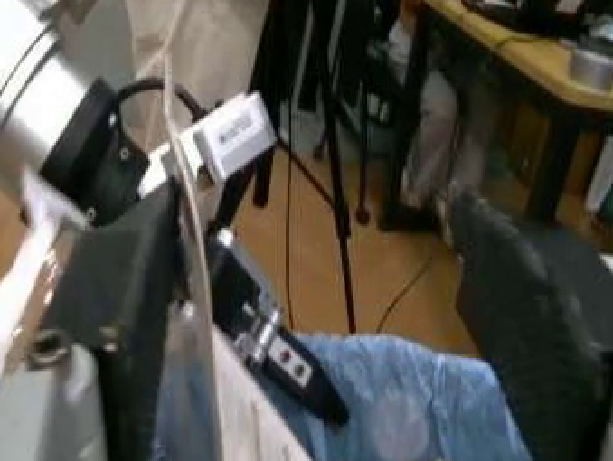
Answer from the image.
Estimate depth: the point at (141, 17). Answer in feet. 3
The point at (371, 284) is further than the point at (84, 188) by how much in feet? 6
6 feet — is the point at (366, 58) closer than that to the camera? No.
Which is the more faraway one, the point at (207, 22) or the point at (456, 118)? point at (456, 118)
Guess how far the point at (519, 35) is from the lens. Answer in feet. 6
how far is the point at (366, 58) from the point at (371, 284) in real life
Answer in feet. 3
